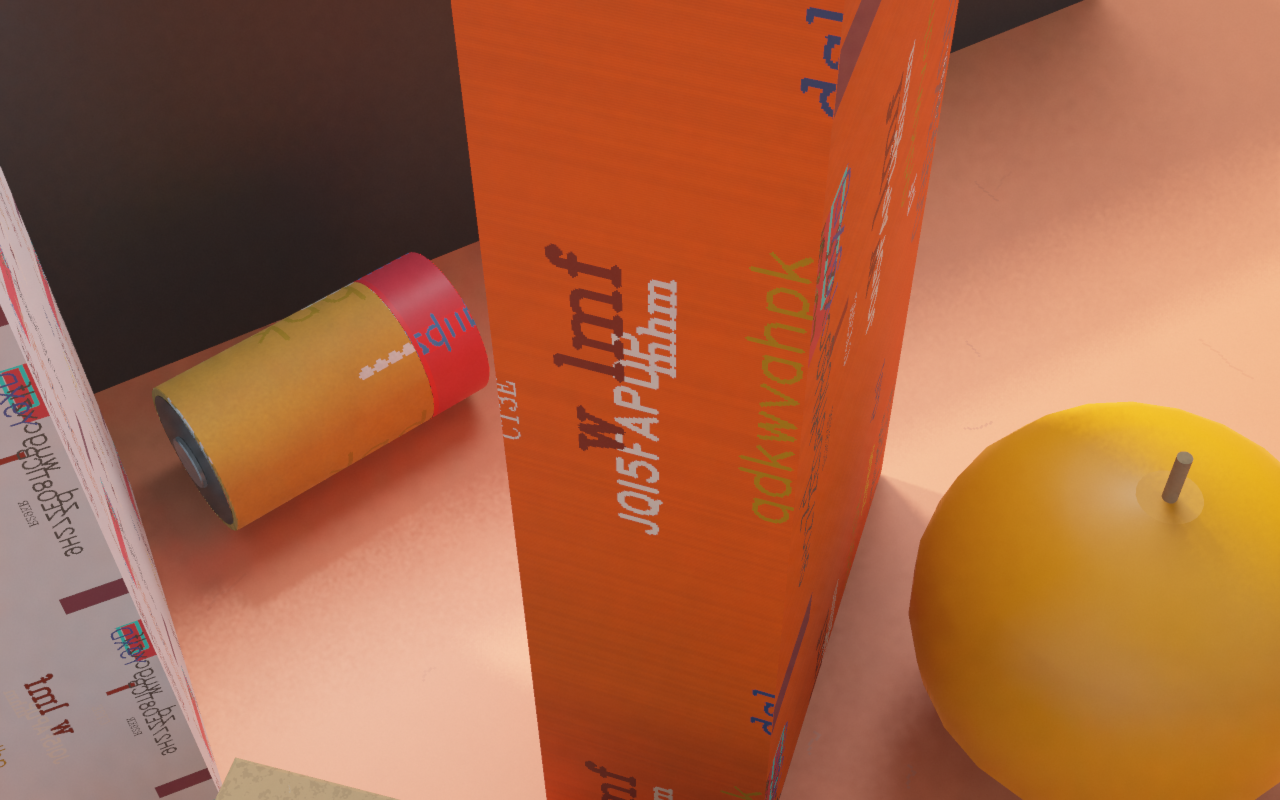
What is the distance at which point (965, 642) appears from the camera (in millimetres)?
273

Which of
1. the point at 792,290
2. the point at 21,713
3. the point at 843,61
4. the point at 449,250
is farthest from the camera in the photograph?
the point at 449,250

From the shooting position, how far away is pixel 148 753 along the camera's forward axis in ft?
0.896

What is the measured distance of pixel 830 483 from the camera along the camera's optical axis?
253 millimetres

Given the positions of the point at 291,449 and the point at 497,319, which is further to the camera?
the point at 291,449

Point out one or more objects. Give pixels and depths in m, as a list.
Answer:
- battery [322, 388]: 0.333 m

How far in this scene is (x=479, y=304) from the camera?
0.387 m

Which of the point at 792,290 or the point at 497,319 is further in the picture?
the point at 497,319

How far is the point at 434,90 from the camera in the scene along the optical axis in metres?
0.361

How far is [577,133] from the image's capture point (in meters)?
0.178

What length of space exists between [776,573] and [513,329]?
2.01 inches

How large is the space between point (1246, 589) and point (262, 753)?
0.177m

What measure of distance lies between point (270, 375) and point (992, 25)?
22.0 cm

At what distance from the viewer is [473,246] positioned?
399 mm

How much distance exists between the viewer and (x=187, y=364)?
376mm

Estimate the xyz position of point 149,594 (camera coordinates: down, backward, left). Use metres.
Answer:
(0.033, -0.288, 0.084)

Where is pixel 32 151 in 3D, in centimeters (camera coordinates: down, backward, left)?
(-4.7, -32.0, 11.5)

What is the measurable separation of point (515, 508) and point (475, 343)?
0.116 meters
